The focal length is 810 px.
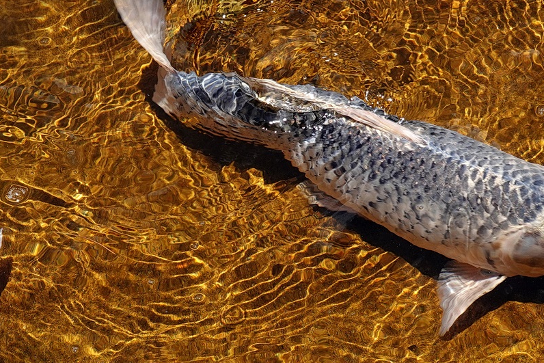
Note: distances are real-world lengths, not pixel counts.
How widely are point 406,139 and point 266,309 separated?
1312 mm

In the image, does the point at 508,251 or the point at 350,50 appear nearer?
the point at 508,251

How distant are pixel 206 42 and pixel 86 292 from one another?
2.01 m

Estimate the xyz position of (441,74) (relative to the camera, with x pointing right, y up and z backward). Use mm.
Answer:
(1146, 725, -5666)

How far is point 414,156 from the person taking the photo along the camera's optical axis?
489 centimetres

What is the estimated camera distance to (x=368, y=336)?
4.69 m

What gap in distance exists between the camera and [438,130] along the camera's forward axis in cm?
516

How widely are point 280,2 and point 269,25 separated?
231 mm

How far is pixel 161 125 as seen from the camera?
5.44 metres

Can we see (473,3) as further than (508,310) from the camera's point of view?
Yes

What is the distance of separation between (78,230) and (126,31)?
5.24 ft

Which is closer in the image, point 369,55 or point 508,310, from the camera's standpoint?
point 508,310

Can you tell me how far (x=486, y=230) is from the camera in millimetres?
4729

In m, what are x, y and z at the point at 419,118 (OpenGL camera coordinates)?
(0.97, 0.41, -5.48)

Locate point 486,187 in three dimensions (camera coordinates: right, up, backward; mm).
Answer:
(1221, -35, -4806)

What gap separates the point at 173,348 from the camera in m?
4.60

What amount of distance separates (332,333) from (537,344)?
1131mm

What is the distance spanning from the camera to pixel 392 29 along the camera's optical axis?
19.2ft

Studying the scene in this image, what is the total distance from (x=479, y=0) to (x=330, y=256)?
2.35 meters

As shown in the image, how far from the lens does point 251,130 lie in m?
5.25

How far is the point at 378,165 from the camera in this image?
16.1 ft
